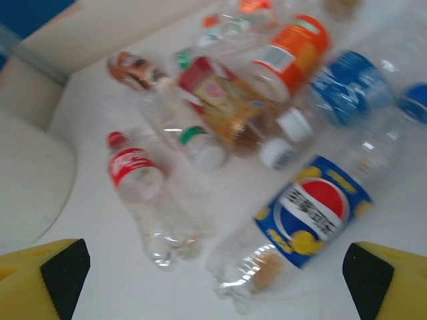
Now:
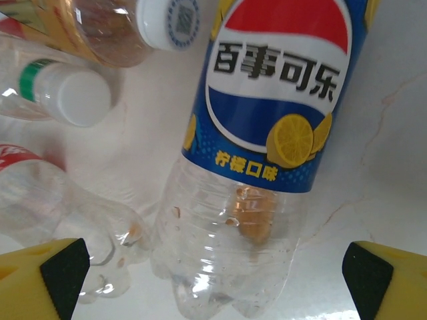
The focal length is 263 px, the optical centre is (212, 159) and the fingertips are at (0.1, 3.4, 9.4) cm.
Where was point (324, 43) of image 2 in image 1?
[333, 214]
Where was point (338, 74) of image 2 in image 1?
[336, 228]
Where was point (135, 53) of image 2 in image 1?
[250, 155]
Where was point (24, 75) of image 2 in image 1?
[188, 130]
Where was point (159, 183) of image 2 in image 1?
[222, 224]
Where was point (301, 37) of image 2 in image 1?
[325, 206]
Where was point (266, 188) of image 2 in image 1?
[284, 255]
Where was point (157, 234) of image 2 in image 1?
[220, 250]
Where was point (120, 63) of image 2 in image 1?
[237, 153]
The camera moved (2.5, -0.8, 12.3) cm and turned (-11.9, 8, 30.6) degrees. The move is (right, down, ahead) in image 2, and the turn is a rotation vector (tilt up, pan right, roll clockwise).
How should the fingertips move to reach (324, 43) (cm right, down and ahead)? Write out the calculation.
In image 1: (333, 214)
Lens distortion: small
Without the rotation = (333, 214) rotated by (11.9, -8, -30.6) degrees = (289, 104)
Disparity in y = 104 - 43 = 61 px
Pixels from centre = 104 - 159 = -55 px
Depth = (focal length · move down - pixels from centre · move ahead) / disparity = (263 · (-0.8) - (-55) · 12.3) / 61 = (-210.4 - (-676.5)) / 61 = 466.1 / 61 = 7.6 cm
Right of the camera = (x - centre x) · depth / focal length = (324 - 212) · 7.6 / 263 = 3.2 cm
Down from the camera = (y - centre y) · depth / focal length = (43 - 159) · 7.6 / 263 = -3.4 cm
Offset = (right, down, depth) - fingertips = (3.2, -3.4, 7.6) - (0.1, 3.4, 9.4) = (3.1, -6.8, -1.8) cm
Is that point where the fingertips would close? no
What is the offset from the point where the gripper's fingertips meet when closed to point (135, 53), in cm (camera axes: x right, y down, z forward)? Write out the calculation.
In image 1: (250, 155)
Lens distortion: small
Without the rotation = (250, 155) rotated by (11.9, -8, -30.6) degrees = (193, 92)
Disparity in x = 193 - 135 = 58 px
Pixels from centre = 193 - 212 = -19 px
Depth = (focal length · move right - pixels from centre · move ahead) / disparity = (263 · 2.5 - (-19) · 12.3) / 58 = (657.5 - (-233.7)) / 58 = 891.2 / 58 = 15.4 cm
Right of the camera = (x - centre x) · depth / focal length = (135 - 212) · 15.4 / 263 = -4.5 cm
Down from the camera = (y - centre y) · depth / focal length = (53 - 159) · 15.4 / 263 = -6.2 cm
Offset = (right, down, depth) - fingertips = (-4.5, -6.2, 15.4) - (0.1, 3.4, 9.4) = (-4.6, -9.6, 6.0) cm
Is that point where the fingertips would close? no
